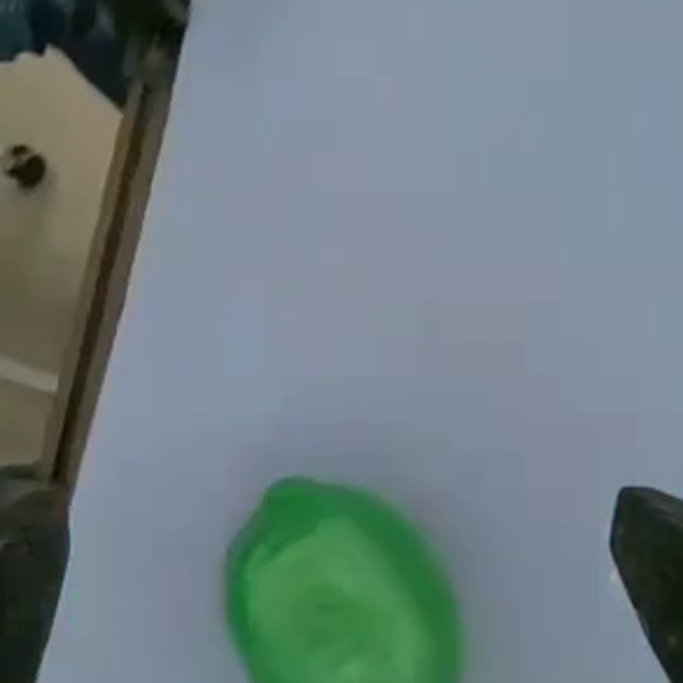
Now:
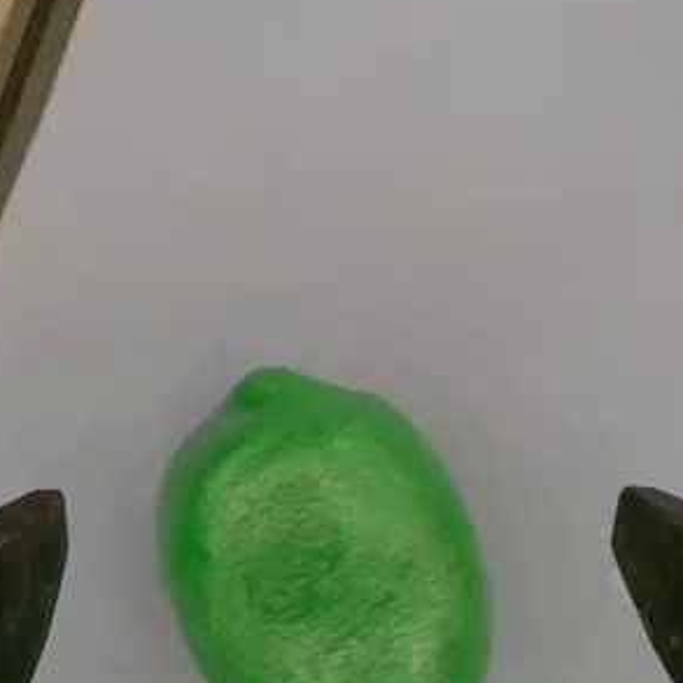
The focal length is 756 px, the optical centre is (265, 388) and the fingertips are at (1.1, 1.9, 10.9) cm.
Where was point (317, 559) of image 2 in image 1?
[323, 609]
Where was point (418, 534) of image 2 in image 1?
[393, 589]
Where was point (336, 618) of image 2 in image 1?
[340, 650]
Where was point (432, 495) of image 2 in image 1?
[406, 562]
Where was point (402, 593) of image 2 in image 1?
[385, 630]
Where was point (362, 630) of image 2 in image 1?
[359, 657]
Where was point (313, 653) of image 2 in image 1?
[327, 674]
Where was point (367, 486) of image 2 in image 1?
[354, 558]
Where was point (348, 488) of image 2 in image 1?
[341, 560]
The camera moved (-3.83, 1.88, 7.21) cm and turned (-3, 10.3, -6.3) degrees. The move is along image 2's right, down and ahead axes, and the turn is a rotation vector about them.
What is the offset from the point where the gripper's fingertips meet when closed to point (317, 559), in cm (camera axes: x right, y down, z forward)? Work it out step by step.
Match in image 1: (323, 609)
Lens distortion: small
With the camera's turn undone = (323, 609) rotated by (3, -10.3, 6.3) degrees = (165, 565)
Shift in x = 165 - 317 = -152 px
Pixels from centre = 165 - 265 = -100 px
Depth = (focal length * move right - pixels from centre * move ahead) / shift = (756 * (-3.83) - (-100) * 7.21) / (-152) = (-2895.48 - (-721)) / (-152) = -2174.48 / (-152) = 14.3 cm
Right of the camera = (x - centre x) * depth / focal length = (317 - 265) * 14.3 / 756 = 1.0 cm
Down from the camera = (y - centre y) * depth / focal length = (559 - 388) * 14.3 / 756 = 3.2 cm
From the fingertips = (right, down, depth) - fingertips = (1.0, 3.2, 14.3) - (1.1, 1.9, 10.9) = (-0.1, 1.3, 3.4) cm
If I closed now, would that point be between the fingertips? no
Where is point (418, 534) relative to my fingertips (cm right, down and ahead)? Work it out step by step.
Match in image 1: (393, 589)
Lens distortion: small
With the camera's turn undone = (393, 589) rotated by (3, -10.3, 6.3) degrees = (235, 550)
Shift in x = 235 - 418 = -183 px
Pixels from centre = 235 - 265 = -30 px
Depth = (focal length * move right - pixels from centre * move ahead) / shift = (756 * (-3.83) - (-30) * 7.21) / (-183) = (-2895.48 - (-216.3)) / (-183) = -2679.18 / (-183) = 14.6 cm
Right of the camera = (x - centre x) * depth / focal length = (418 - 265) * 14.6 / 756 = 3.0 cm
Down from the camera = (y - centre y) * depth / focal length = (534 - 388) * 14.6 / 756 = 2.8 cm
From the fingertips = (right, down, depth) - fingertips = (3.0, 2.8, 14.6) - (1.1, 1.9, 10.9) = (1.9, 0.9, 3.7) cm
If I closed now, would that point be between the fingertips? no
